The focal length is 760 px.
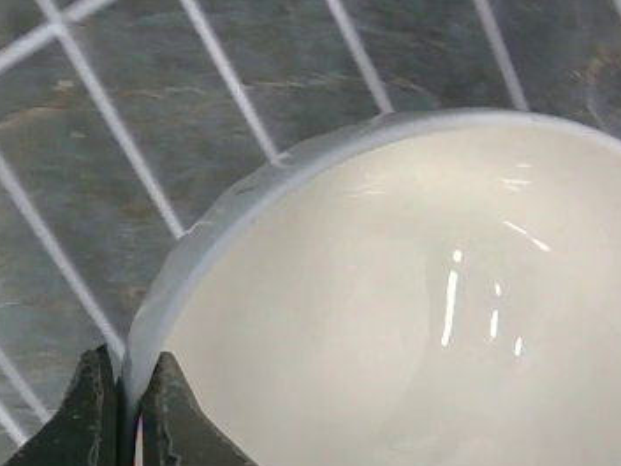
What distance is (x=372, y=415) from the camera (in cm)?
18.4

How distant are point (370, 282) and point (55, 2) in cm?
11.2

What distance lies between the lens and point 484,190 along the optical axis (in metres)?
0.173

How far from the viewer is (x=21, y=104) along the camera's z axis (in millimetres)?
207

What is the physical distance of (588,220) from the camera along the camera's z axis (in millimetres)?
172

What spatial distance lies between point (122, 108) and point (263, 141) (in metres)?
0.042

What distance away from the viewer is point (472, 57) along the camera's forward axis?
0.228 meters

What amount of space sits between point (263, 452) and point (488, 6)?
0.442 feet

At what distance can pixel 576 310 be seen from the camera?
0.180 metres

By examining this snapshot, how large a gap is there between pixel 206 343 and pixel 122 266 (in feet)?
0.250

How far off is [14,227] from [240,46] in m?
0.084

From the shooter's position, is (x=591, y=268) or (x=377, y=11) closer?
(x=591, y=268)

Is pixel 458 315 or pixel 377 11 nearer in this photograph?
pixel 458 315

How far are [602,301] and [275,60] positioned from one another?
10.3 centimetres

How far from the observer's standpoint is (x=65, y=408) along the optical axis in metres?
0.105

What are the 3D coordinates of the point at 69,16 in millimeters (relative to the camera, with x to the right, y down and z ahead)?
(-66, -59, 202)

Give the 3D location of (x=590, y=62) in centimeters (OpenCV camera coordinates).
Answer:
(7.5, -4.7, 23.5)

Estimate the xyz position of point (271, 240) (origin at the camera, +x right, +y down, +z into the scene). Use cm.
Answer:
(-0.9, 0.2, 16.5)

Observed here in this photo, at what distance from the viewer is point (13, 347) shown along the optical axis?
0.230m

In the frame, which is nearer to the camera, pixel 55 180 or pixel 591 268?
pixel 591 268

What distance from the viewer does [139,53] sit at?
0.687 feet
